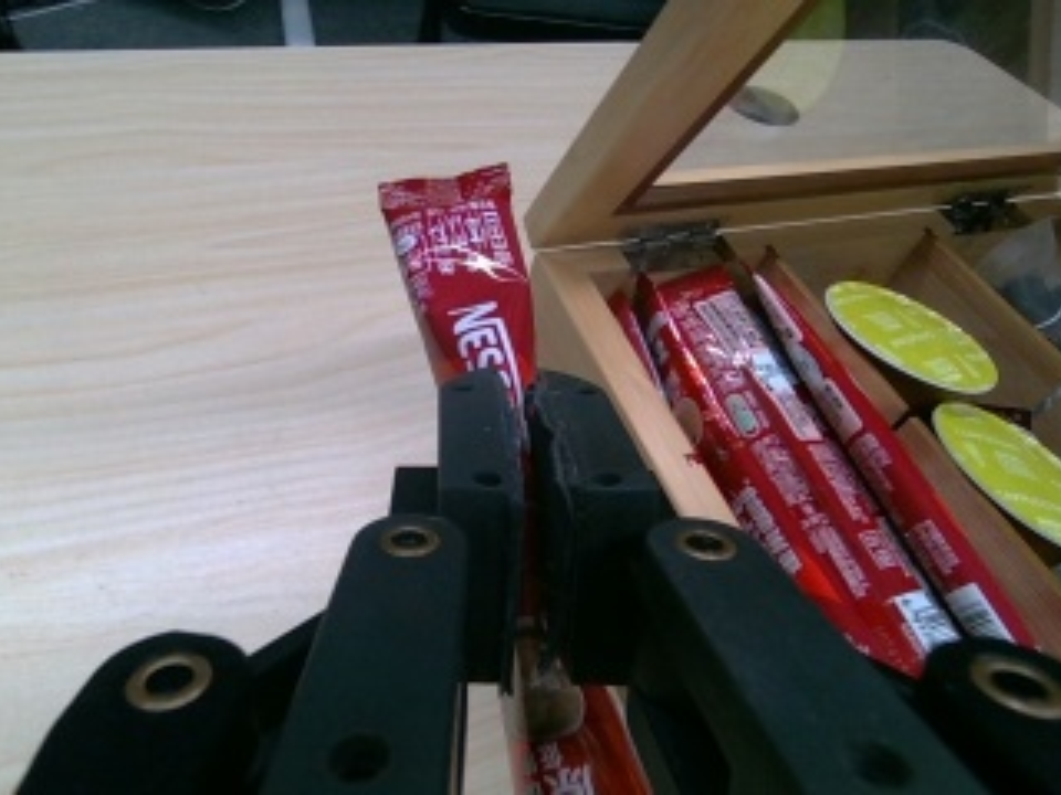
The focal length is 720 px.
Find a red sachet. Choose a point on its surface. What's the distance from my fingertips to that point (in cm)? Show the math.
Where the fingertips would meet: at (519, 445), depth ≈ 11.4 cm
Red sachet: at (459, 276), depth ≈ 11.5 cm
Forward = object depth − fingertip depth = 11.5 − 11.4 = 0.1 cm
Right of the fingertips ≈ -0.9 cm
Down from the fingertips ≈ -2.7 cm
Distance = √(forward² + right² + down²) = √(0.1² + (-0.9)² + (-2.7)²) = 2.8 cm
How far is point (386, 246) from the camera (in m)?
0.32
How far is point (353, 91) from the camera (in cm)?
40.8
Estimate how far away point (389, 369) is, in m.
0.28
